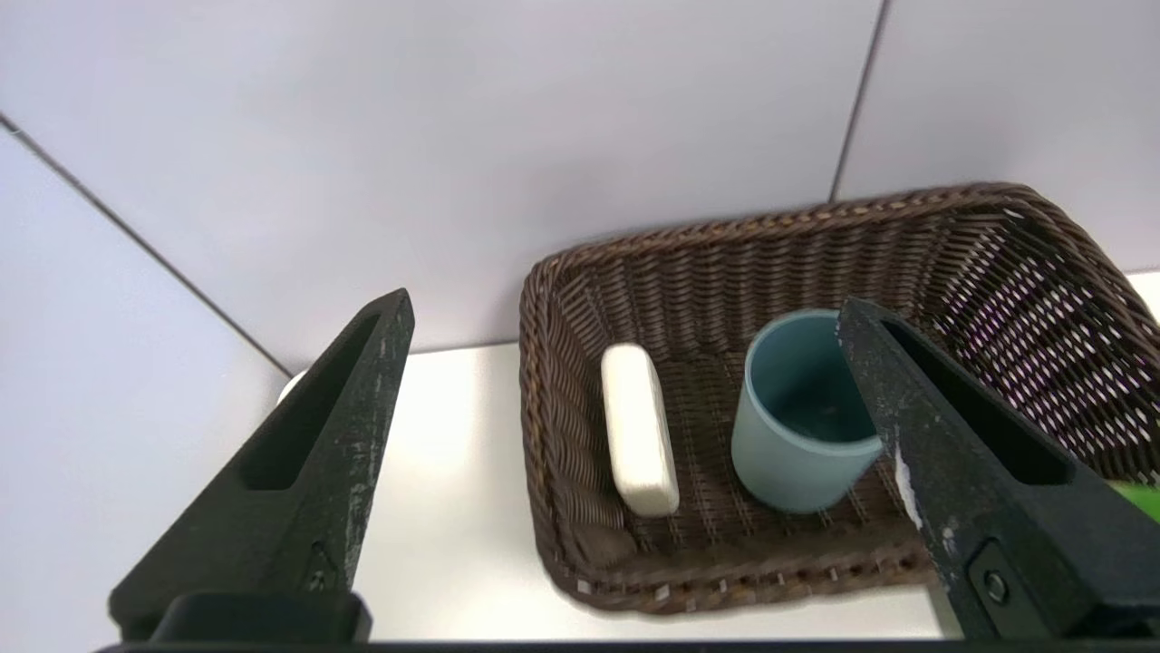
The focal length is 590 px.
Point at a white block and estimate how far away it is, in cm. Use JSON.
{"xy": [638, 432], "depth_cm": 30.4}
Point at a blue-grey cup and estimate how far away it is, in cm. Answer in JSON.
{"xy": [802, 463], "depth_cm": 26.3}
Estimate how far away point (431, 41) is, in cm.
24.7
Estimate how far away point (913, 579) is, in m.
0.23
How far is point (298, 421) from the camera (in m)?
0.09
